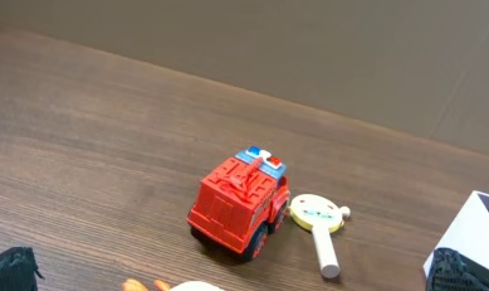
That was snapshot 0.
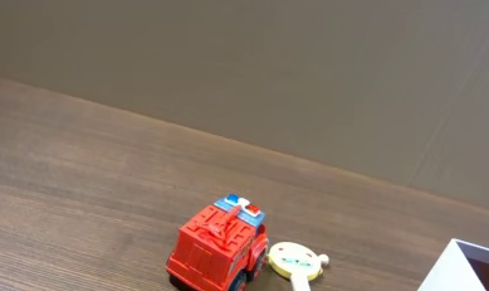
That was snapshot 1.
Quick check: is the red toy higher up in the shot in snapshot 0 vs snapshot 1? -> Yes
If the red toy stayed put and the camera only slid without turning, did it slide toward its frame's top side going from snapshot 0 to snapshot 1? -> Yes
